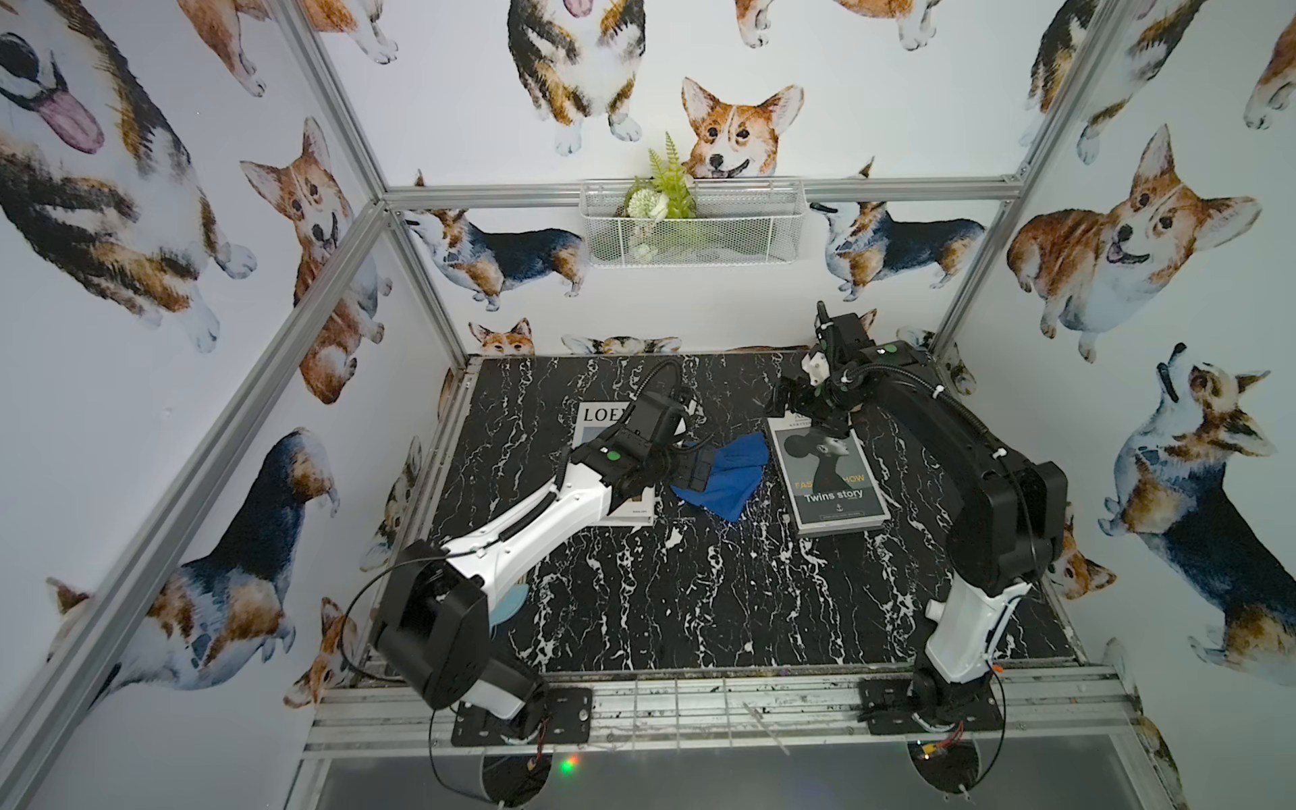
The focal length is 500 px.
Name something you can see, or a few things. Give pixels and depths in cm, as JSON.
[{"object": "aluminium frame post", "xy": [1017, 185], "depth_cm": 93.6}, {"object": "green fern with white flowers", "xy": [667, 195], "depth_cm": 83.3}, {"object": "aluminium front rail", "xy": [1067, 703], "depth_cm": 77.6}, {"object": "white wire basket", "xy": [763, 220], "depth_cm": 85.6}]
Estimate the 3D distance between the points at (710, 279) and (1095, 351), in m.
0.709
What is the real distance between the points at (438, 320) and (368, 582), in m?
0.833
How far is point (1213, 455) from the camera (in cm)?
64.6
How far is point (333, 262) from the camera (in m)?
0.802
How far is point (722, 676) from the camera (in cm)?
80.7
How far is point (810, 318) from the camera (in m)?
1.215
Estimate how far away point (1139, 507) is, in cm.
75.0
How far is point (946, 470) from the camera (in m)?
0.560
